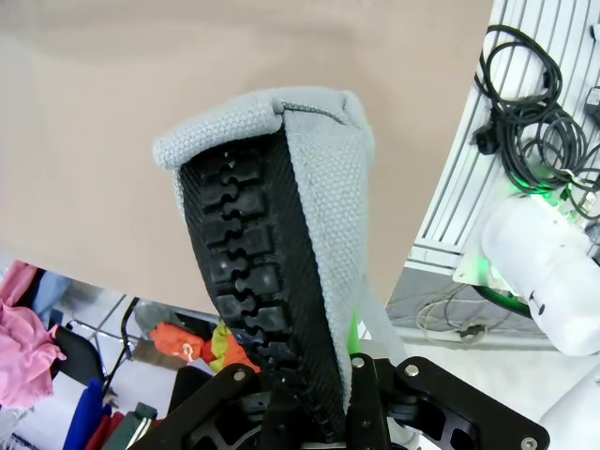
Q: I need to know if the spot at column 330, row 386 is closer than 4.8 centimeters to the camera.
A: no
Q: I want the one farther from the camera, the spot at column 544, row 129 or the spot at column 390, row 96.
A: the spot at column 544, row 129
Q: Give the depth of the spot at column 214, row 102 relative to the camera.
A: 28.7 centimeters
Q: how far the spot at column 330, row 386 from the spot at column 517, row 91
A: 49.3 centimeters
